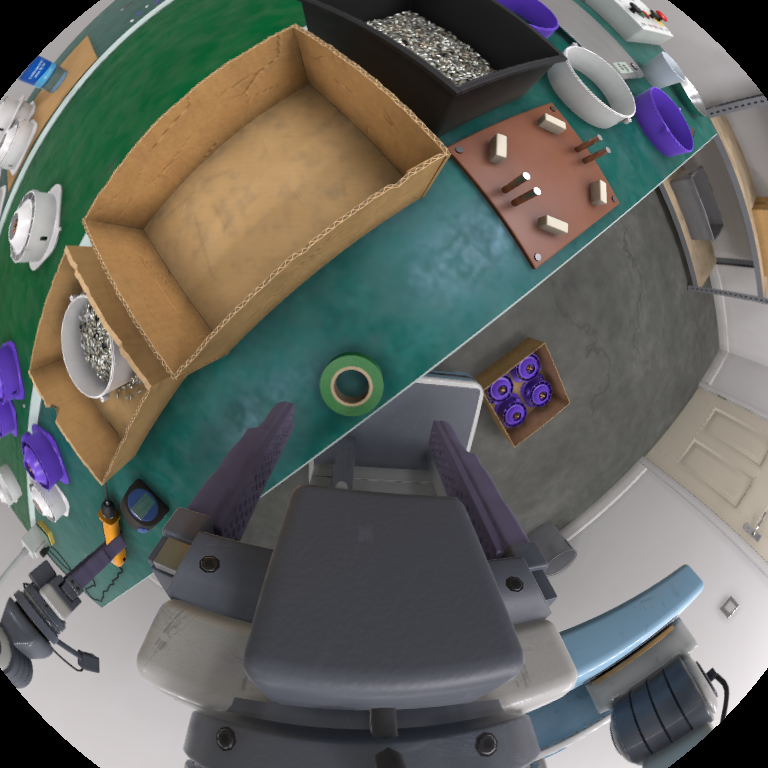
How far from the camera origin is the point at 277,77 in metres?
0.151

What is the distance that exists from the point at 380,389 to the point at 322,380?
0.187 feet

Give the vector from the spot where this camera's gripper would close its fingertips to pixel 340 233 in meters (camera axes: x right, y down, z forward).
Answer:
(-0.019, -0.132, 0.019)

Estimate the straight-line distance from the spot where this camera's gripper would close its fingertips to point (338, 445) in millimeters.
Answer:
713

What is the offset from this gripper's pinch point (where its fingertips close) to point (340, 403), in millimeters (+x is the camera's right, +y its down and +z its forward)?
(-31, -5, 115)

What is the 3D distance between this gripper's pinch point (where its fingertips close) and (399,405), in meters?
0.726

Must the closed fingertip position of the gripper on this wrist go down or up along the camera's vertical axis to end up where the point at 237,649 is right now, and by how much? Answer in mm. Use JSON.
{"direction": "down", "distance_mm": 19}

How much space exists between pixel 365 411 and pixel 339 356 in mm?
60

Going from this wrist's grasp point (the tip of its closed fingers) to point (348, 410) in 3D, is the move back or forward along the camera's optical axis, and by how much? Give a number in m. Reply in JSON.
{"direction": "forward", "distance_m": 0.118}

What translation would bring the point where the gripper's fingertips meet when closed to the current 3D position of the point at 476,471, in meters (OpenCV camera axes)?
(0.052, 0.014, -0.050)

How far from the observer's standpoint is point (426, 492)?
0.842 meters

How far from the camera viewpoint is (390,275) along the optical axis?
0.265 metres

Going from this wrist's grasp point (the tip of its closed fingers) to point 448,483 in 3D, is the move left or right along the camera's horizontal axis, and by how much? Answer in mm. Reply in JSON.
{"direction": "right", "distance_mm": 42}

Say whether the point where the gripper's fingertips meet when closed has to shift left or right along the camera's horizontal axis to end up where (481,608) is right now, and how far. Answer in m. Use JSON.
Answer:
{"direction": "right", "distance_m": 0.024}

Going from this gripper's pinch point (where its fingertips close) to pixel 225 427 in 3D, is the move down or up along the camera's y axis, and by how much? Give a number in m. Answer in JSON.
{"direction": "down", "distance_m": 0.028}

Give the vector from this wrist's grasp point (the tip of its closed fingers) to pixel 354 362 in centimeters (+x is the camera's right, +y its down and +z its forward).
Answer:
(-1.6, -4.4, 10.3)

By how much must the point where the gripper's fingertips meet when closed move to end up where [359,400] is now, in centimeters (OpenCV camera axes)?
(-1.2, -0.8, 12.0)

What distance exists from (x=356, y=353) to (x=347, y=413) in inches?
2.38

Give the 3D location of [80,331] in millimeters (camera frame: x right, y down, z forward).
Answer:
(-408, -71, 227)

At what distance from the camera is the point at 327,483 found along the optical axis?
2.724ft
